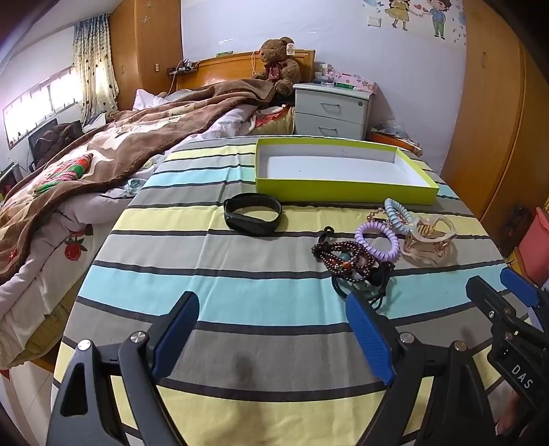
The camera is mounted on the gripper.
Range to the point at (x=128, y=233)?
22.3 cm.

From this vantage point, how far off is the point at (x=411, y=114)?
101.5 cm.

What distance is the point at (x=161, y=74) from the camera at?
142.9 cm.

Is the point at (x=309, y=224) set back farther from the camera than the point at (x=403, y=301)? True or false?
True.

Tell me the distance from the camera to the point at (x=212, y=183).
29.6 cm.

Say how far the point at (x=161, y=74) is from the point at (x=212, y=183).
216.1 cm.

